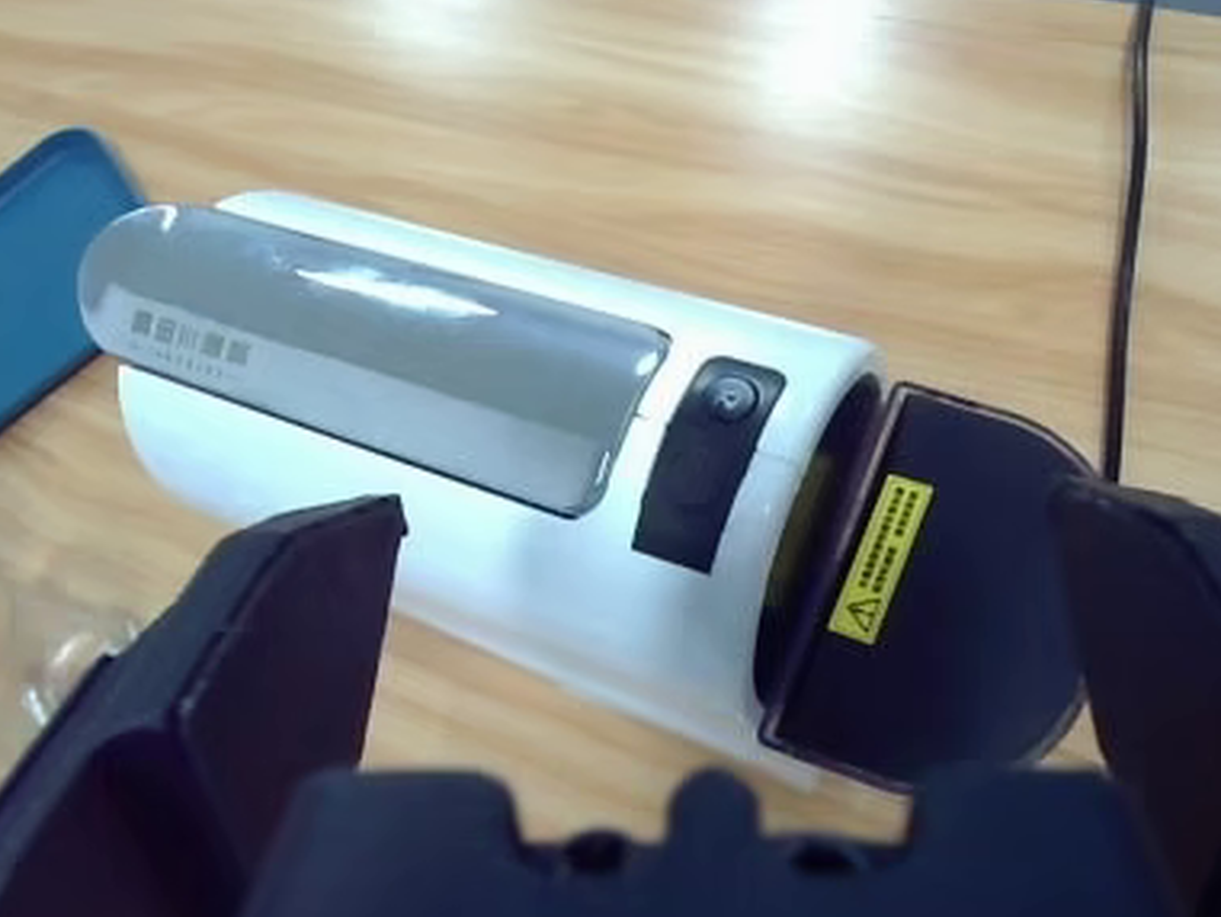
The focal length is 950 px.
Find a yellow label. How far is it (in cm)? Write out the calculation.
Location: (898, 504)
Edge pixels: (851, 635), (909, 482)
Size in the image = √((909 − 851)² + (635 − 482)²) = 164 px
Physical size ≈ 4.3 cm
Distance from the camera = focal length × physical size ÷ size in the image = 950 × 4.3 ÷ 164 = 24.9 cm
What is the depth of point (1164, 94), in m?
0.46
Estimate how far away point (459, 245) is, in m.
0.25
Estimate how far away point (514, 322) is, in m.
0.23
